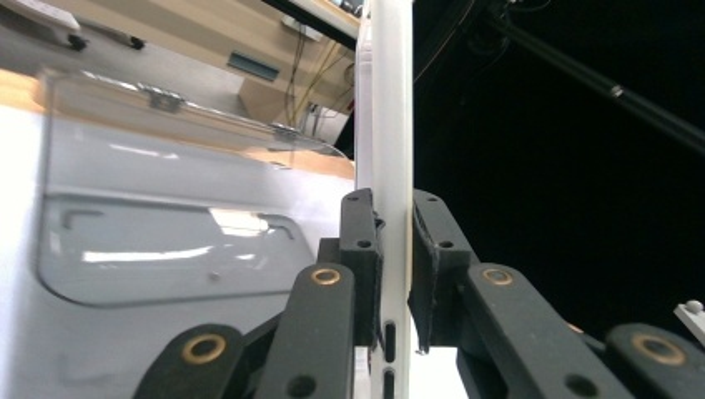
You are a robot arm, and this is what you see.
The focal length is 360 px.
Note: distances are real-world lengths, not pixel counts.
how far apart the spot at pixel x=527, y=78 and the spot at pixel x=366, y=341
Approximately 1415 millimeters.

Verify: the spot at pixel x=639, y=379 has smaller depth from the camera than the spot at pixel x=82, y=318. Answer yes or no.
Yes.

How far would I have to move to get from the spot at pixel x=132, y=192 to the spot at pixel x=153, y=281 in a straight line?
Approximately 95 millimeters.

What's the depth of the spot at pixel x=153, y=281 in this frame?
Approximately 252 millimeters.

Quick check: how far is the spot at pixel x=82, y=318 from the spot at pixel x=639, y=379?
Approximately 258 millimeters.

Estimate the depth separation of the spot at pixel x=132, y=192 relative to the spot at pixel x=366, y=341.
Approximately 222 millimeters.

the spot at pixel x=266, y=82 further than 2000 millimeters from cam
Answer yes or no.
No.

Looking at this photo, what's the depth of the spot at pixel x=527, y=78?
Approximately 1270 millimeters.

